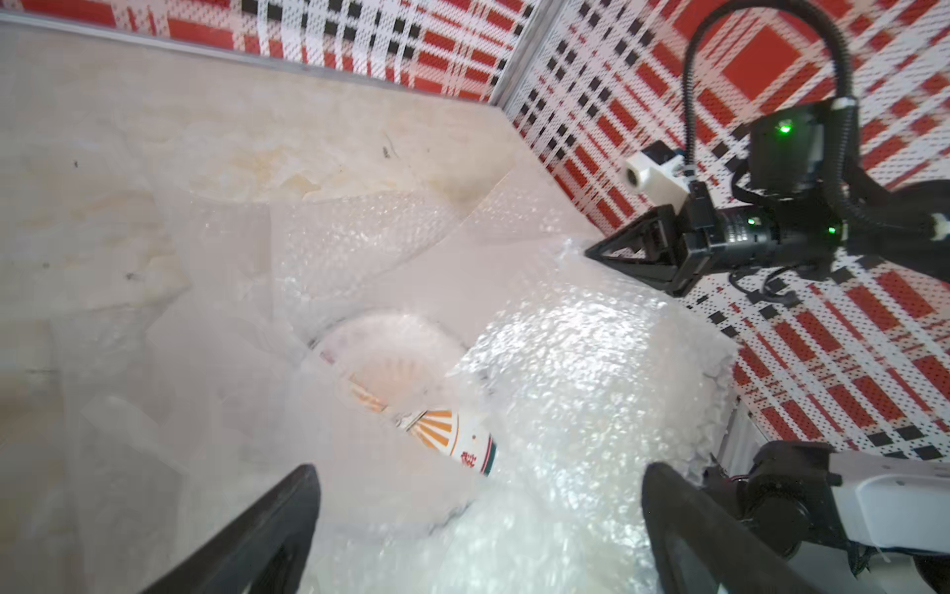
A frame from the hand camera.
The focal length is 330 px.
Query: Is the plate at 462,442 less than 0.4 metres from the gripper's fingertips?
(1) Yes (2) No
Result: 1
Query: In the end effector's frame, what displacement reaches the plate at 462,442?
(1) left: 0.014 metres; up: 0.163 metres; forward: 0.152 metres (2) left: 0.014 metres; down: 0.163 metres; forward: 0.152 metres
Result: 2
